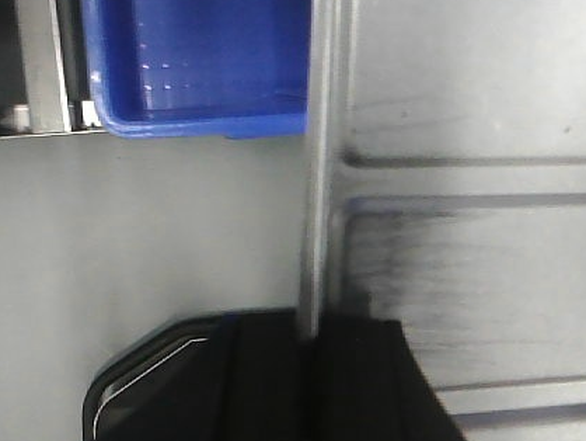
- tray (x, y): <537, 263>
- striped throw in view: No.
